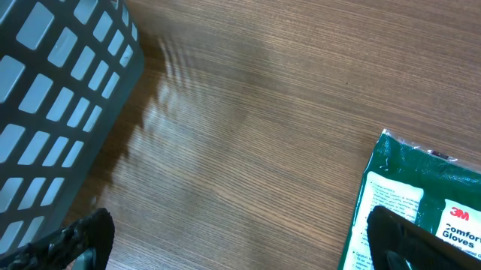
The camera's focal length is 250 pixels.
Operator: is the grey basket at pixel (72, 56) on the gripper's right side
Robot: no
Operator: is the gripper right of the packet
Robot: no
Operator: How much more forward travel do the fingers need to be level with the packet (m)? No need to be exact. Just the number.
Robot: 0.12
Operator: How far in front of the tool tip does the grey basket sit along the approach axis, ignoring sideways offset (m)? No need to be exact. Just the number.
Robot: 0.12
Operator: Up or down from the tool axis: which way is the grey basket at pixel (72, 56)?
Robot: up
